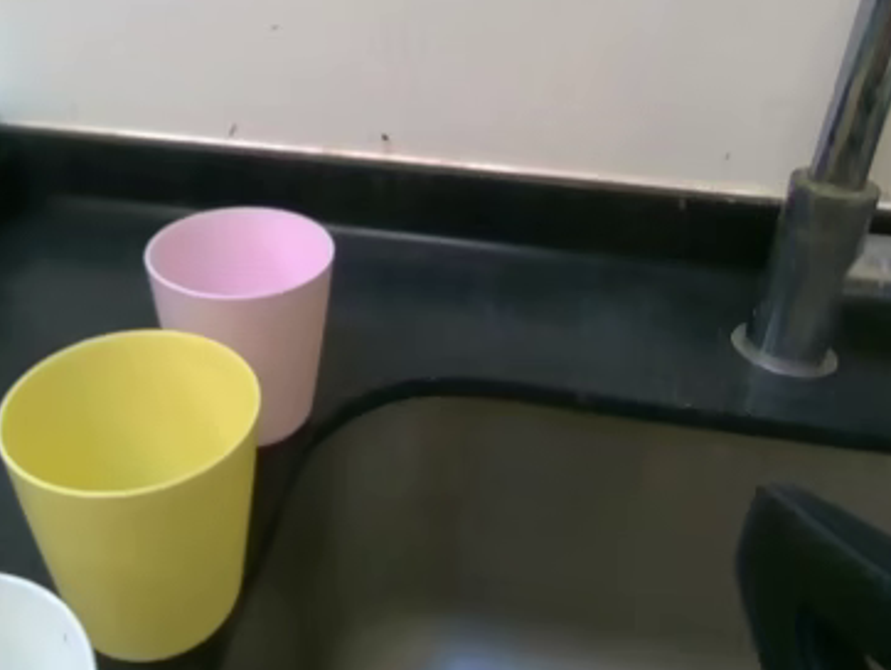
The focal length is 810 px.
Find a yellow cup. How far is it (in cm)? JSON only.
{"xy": [129, 415], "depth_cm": 26.9}
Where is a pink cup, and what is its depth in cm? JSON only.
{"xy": [239, 262], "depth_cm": 35.2}
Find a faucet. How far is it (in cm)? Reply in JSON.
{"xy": [835, 262], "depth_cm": 35.5}
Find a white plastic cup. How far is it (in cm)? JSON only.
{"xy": [8, 631], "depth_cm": 17.7}
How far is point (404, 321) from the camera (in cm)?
42.1
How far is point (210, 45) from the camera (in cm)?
49.1
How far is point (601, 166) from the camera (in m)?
0.474
